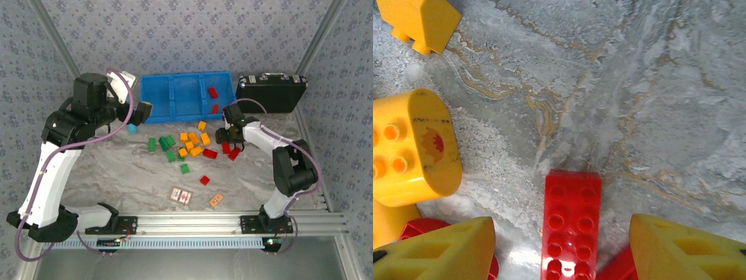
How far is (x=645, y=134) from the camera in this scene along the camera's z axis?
0.140 m

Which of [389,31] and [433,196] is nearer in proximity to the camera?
[433,196]

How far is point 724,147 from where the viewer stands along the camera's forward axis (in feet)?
0.449

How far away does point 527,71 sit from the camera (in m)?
0.144

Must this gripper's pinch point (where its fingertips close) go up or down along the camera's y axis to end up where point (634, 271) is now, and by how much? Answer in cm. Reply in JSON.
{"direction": "down", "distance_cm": 3.9}

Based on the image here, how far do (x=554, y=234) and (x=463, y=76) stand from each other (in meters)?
0.113

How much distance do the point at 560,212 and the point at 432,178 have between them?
0.070 m

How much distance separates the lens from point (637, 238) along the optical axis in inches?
3.37

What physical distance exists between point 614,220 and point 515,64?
0.385 feet

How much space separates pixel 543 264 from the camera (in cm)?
13.0

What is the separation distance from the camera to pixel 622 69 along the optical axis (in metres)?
0.139

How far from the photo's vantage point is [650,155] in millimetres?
140

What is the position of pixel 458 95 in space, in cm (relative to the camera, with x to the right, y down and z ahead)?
(-6.7, -2.9, 14.8)

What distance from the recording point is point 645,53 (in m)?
0.137

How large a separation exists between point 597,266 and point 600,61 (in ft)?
0.428

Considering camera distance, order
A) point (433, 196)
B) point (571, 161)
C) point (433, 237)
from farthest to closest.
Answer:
point (571, 161), point (433, 196), point (433, 237)

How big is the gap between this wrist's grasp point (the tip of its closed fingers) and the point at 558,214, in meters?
0.032

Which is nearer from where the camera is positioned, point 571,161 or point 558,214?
point 558,214

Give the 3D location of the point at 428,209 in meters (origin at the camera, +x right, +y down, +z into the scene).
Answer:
(-0.090, 0.047, 0.154)

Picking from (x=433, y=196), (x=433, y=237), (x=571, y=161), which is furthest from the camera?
(x=571, y=161)

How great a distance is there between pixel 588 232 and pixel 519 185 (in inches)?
2.06

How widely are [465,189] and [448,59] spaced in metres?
0.086

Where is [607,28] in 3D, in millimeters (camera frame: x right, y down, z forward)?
(29, -68, 138)

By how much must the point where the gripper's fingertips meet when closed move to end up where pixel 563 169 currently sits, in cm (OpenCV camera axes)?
(0.1, -1.7, 5.2)

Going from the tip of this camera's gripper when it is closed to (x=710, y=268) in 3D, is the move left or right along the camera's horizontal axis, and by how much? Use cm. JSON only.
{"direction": "right", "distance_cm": 3.7}

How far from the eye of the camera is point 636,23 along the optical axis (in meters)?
0.137

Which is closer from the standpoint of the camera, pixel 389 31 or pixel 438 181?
pixel 438 181
